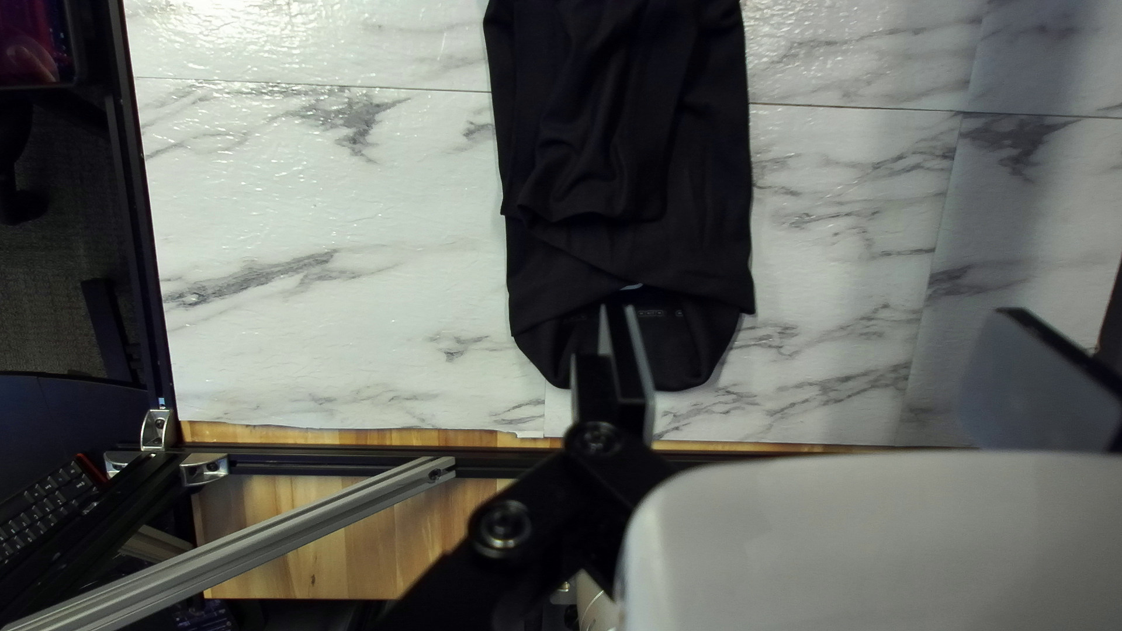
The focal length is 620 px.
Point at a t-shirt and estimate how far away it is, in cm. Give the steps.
Location: (631, 250)
Opposite edges: (503, 199), (751, 187)
Apparent size = sqrt((751 - 503)**2 + (199 - 187)**2) = 248 px
Physical size ~ 18.7 cm
Distance from the camera = focal length * physical size / apparent size = 620 * 18.7 / 248 = 46.8 cm
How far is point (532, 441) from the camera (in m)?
0.529
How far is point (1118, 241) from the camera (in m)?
0.494
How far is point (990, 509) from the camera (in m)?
0.072
